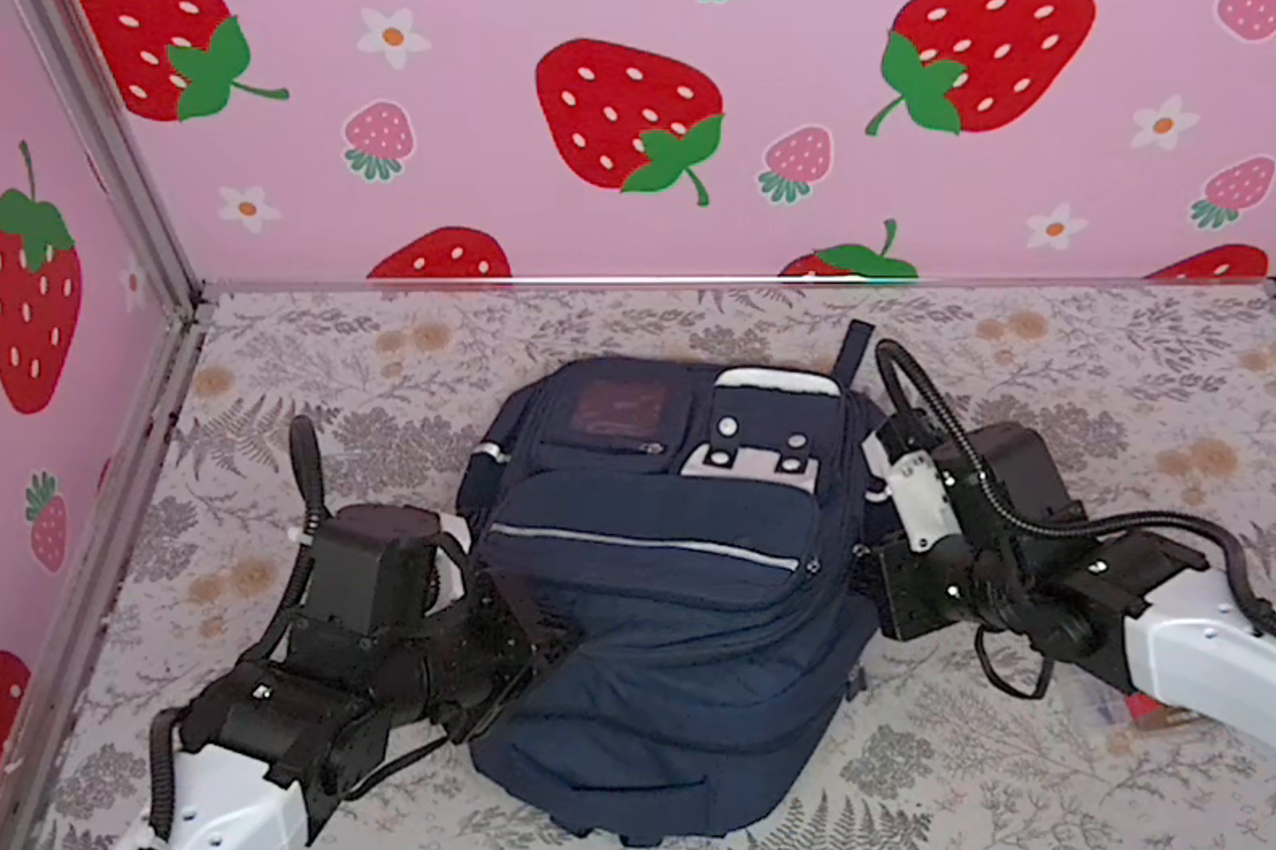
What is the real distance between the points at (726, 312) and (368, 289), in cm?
38.3
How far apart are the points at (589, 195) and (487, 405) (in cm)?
23.4
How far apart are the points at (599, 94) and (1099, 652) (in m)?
0.708
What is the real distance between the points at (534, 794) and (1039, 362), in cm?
66.7
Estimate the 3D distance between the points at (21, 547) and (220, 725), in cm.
54.9
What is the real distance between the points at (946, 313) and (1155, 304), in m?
0.225
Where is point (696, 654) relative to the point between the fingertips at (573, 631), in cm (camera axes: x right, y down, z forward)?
8.4, 1.5, -0.1
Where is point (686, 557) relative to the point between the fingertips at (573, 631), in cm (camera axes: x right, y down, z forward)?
7.8, -4.7, 2.8
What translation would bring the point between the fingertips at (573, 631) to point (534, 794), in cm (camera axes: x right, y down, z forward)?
-2.9, 11.8, 1.8
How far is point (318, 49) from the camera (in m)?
1.071
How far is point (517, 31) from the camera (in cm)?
106.3
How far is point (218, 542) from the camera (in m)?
1.050
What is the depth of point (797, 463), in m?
0.972
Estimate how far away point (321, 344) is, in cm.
120.3
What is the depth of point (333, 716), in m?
0.574
